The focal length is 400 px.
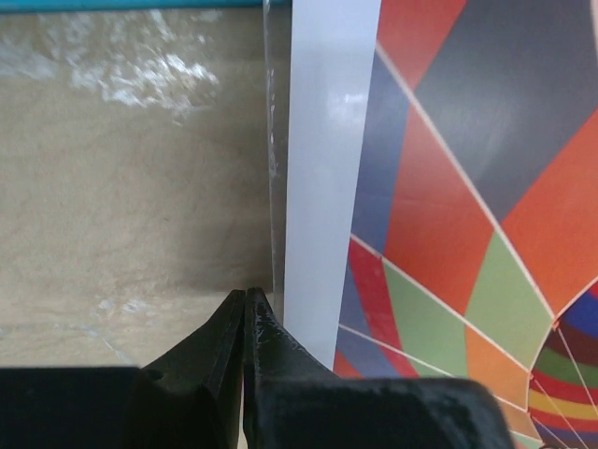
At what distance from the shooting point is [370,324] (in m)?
0.156

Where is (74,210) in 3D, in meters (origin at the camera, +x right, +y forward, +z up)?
(-0.078, 0.134, 0.005)

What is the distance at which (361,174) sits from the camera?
0.129 m

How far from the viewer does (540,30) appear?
11.5cm

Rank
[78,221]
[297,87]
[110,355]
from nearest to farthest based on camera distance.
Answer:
1. [297,87]
2. [78,221]
3. [110,355]

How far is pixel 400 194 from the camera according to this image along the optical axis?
5.32 inches

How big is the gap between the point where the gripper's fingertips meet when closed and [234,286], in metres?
0.008

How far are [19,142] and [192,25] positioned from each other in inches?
2.66

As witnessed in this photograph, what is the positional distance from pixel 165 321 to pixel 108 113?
0.266 ft

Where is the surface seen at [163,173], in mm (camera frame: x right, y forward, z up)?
(-45, 132, 17)

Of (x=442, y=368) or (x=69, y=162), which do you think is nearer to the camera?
(x=69, y=162)

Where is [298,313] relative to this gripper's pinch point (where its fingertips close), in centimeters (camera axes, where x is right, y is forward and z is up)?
(1.9, 0.1, -0.6)

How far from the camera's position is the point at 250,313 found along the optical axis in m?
0.113

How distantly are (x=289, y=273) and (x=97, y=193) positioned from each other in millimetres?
71

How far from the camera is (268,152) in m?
0.133

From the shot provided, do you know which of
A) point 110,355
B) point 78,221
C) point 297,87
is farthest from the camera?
point 110,355

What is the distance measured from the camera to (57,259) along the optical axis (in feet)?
0.461

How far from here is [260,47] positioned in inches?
4.70

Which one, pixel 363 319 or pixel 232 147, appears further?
pixel 363 319

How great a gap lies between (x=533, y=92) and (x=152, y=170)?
4.73 inches

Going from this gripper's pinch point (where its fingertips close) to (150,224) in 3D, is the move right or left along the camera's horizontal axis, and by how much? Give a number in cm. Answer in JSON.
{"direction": "left", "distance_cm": 3.3}

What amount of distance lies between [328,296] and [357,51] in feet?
0.268

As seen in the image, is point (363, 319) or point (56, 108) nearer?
point (56, 108)

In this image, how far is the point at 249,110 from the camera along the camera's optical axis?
0.127 m

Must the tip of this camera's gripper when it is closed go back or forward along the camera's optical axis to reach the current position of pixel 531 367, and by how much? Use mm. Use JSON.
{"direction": "forward", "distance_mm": 23}

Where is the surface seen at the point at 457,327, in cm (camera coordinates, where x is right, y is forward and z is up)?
(6.1, 16.0, -4.0)
